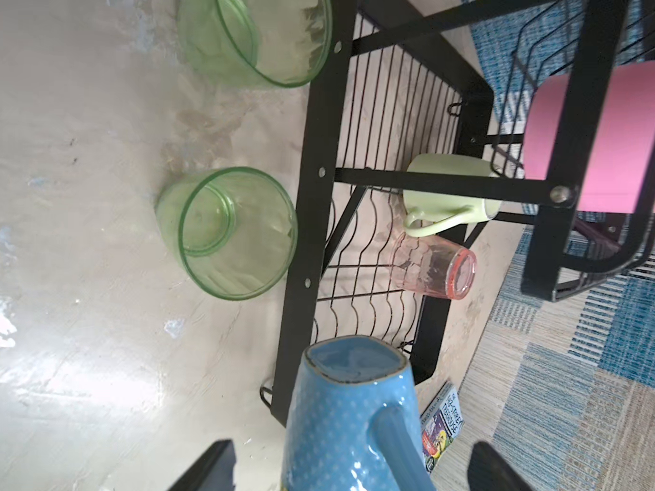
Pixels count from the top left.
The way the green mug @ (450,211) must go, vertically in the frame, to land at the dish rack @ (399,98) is up.
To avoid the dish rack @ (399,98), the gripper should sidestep left.
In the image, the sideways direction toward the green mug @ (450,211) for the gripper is right.
